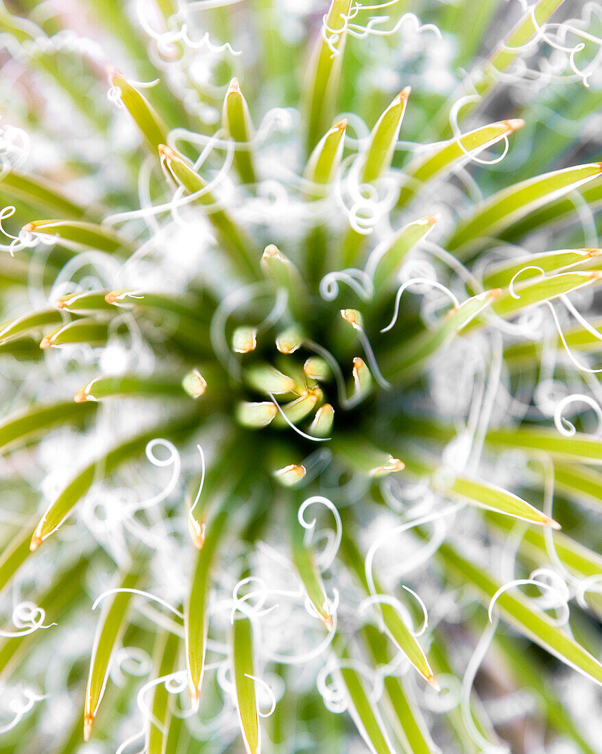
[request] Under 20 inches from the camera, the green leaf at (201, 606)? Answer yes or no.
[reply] yes
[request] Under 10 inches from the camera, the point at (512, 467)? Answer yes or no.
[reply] no
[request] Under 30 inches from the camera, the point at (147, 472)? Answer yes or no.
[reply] yes
